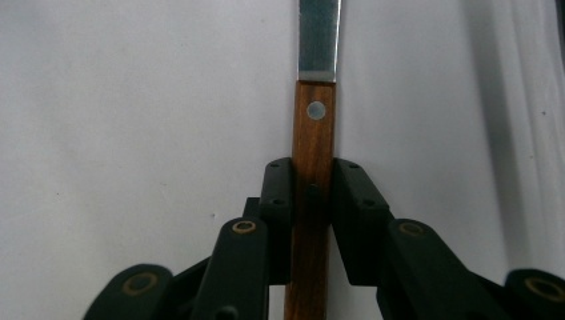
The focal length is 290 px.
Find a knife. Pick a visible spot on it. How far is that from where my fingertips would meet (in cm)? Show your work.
Where the fingertips would meet: pixel (305, 177), depth ≈ 11.2 cm
Knife: pixel (315, 96), depth ≈ 8.7 cm
Forward = object depth - fingertip depth = 8.7 - 11.2 = -2.5 cm
Right of the fingertips ≈ 0.1 cm
Down from the fingertips ≈ -2.6 cm
Distance = sqrt(forward^2 + right^2 + down^2) = sqrt((-2.5)^2 + 0.1^2 + (-2.6)^2) = 3.6 cm
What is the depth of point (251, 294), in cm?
4.8
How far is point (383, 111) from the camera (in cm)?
10.2
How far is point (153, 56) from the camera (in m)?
0.099
